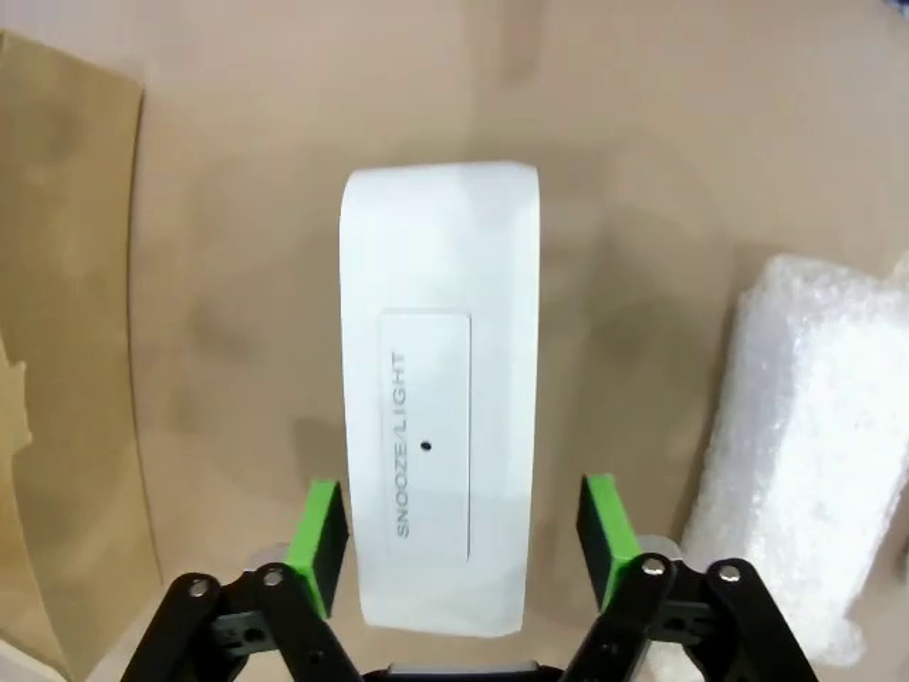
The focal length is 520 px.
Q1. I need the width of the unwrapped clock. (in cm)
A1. 4.5 cm

